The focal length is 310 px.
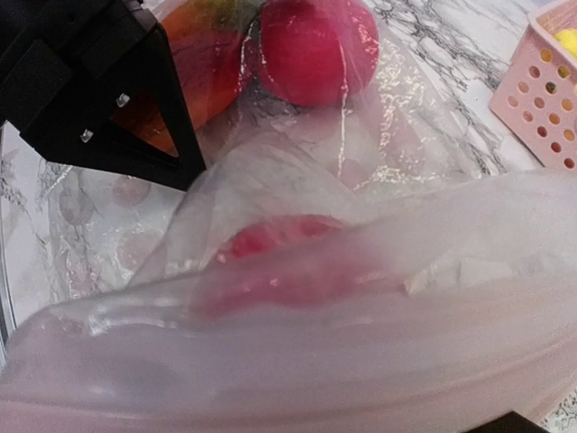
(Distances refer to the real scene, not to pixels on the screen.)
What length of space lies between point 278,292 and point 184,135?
83 mm

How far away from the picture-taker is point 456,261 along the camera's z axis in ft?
0.483

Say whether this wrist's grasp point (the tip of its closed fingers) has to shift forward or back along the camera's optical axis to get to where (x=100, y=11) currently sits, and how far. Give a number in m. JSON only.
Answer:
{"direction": "back", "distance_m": 0.034}

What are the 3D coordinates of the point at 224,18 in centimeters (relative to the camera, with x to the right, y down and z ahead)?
(-3.2, -10.8, 14.7)

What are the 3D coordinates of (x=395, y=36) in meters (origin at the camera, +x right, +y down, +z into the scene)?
(0.097, -0.152, 0.225)

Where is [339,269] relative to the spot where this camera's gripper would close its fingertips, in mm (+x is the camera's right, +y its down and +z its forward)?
(25, -25, 52)

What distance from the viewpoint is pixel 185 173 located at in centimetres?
14.4

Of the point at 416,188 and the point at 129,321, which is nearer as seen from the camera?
the point at 129,321

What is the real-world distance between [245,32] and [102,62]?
103 millimetres

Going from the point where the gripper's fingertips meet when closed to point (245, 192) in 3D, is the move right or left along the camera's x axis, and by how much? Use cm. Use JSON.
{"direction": "left", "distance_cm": 2.2}

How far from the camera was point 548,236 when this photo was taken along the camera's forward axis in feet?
0.488

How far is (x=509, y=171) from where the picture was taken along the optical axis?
17.1 centimetres

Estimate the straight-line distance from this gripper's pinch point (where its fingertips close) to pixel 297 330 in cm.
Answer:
4.3

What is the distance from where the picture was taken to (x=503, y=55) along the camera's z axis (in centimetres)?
22.3

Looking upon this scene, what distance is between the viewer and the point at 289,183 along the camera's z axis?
16.9 cm

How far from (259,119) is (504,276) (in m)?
0.174

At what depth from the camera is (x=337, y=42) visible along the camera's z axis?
0.464 feet

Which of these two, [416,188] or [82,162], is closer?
[82,162]

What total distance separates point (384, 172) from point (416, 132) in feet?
0.136

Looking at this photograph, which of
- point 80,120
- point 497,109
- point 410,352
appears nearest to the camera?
point 80,120

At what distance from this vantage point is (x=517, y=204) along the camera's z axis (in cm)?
15.9

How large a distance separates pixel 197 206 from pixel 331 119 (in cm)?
9.7

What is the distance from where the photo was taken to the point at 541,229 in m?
0.151

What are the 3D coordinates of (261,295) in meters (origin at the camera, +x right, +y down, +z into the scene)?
(-0.010, 0.038, 0.142)

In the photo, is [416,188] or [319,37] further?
[416,188]

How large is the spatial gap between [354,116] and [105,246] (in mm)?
169

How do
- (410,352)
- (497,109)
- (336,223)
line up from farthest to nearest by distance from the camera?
(497,109), (336,223), (410,352)
